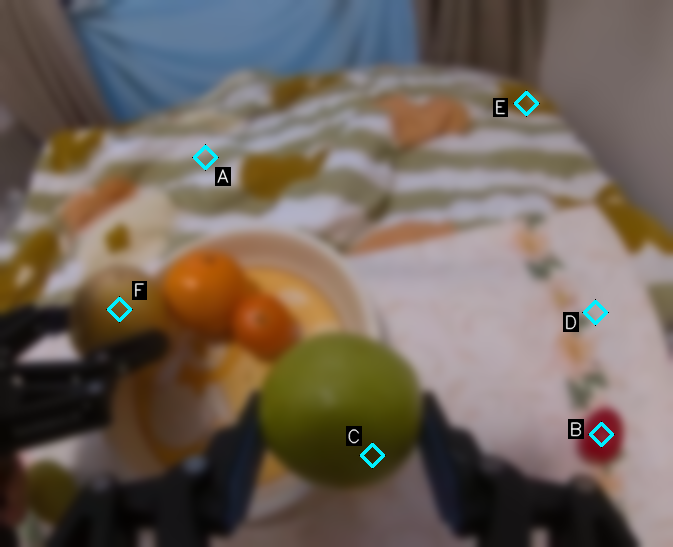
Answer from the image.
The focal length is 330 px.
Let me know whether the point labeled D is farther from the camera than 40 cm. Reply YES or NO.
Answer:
NO
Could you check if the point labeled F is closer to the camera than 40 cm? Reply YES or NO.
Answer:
YES
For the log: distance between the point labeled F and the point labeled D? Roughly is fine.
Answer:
Around 32 cm
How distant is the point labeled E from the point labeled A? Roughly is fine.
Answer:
Around 84 cm
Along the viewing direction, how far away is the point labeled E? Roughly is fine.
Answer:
Around 72 cm
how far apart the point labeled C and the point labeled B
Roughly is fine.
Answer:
Around 16 cm
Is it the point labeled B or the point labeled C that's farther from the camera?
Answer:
The point labeled B
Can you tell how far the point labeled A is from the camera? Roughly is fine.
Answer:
Around 71 cm
